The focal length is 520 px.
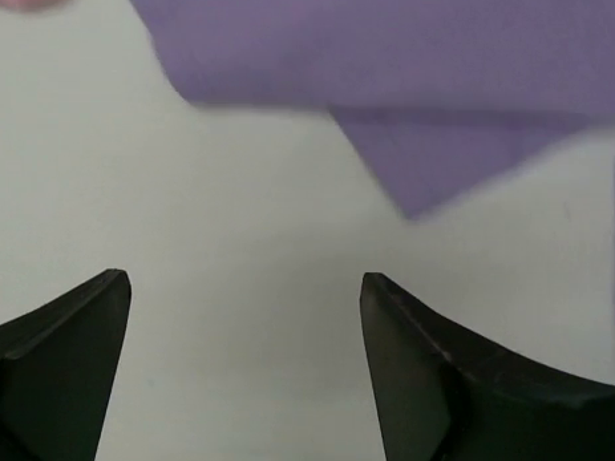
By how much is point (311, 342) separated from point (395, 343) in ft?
0.806

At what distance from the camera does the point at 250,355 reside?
36.0 cm

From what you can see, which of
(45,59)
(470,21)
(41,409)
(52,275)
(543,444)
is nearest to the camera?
(543,444)

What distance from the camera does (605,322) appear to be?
31.9cm

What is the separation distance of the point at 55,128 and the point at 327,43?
0.610ft

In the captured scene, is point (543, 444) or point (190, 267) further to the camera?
point (190, 267)

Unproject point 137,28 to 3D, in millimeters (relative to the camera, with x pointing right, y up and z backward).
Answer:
(-102, 122, -304)

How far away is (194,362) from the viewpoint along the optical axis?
369mm

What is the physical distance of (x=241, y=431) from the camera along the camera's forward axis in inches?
14.98

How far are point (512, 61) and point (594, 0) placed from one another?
4.6 cm

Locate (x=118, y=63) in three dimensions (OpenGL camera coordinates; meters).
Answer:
(-0.117, 0.104, -0.312)

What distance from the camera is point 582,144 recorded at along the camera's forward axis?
0.292 meters

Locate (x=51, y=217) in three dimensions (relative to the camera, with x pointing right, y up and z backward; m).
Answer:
(-0.180, 0.009, -0.351)

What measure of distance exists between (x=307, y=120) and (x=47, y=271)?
0.220m

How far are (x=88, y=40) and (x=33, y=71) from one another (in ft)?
0.148

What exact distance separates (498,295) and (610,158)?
9.6cm

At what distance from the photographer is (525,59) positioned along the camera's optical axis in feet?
0.927

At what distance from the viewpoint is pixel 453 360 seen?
8.5 cm

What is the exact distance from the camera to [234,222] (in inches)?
13.09

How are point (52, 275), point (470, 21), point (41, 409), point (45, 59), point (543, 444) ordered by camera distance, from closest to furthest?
point (543, 444), point (41, 409), point (470, 21), point (45, 59), point (52, 275)

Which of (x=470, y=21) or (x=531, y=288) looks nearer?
(x=470, y=21)

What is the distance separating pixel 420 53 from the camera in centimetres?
28.8
